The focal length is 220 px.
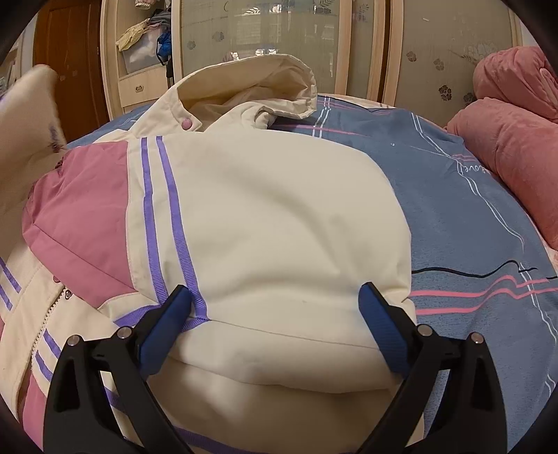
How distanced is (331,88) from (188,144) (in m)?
0.859

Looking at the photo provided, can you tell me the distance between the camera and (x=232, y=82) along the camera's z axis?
0.996 feet

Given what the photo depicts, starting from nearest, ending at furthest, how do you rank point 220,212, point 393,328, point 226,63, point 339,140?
1. point 393,328
2. point 220,212
3. point 226,63
4. point 339,140

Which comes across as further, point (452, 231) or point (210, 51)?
point (210, 51)

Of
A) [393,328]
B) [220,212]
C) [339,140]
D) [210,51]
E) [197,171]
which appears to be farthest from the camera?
[210,51]

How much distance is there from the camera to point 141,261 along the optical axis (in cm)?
11.0

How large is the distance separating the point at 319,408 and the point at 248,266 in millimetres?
79

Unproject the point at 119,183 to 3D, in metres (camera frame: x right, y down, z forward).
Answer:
(-0.139, -0.040, 0.151)

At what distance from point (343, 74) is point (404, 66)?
291 mm

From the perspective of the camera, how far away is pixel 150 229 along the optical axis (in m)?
0.122

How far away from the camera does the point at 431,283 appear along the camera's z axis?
13.3 cm

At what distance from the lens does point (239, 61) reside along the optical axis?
26.4 centimetres

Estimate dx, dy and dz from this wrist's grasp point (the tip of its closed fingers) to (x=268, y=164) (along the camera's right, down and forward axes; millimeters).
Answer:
(-7, -82, 17)

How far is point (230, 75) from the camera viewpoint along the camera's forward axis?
0.282m

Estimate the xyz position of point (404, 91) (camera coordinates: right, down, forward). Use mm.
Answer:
(572, -612, 683)

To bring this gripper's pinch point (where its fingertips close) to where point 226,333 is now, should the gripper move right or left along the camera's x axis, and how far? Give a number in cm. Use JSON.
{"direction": "left", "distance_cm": 2.4}

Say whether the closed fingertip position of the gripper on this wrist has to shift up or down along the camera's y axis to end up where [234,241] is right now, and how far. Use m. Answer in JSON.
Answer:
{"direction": "up", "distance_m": 0.030}

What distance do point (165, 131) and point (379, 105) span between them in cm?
77.2

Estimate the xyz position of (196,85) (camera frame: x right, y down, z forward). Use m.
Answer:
(-0.120, -0.217, 0.256)

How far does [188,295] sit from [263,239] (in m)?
0.049

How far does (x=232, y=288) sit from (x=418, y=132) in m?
0.631

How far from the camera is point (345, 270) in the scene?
106mm

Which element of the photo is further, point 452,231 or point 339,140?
point 339,140

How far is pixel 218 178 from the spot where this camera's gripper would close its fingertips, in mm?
85

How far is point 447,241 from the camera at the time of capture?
164 mm

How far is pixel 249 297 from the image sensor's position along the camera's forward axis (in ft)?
0.330
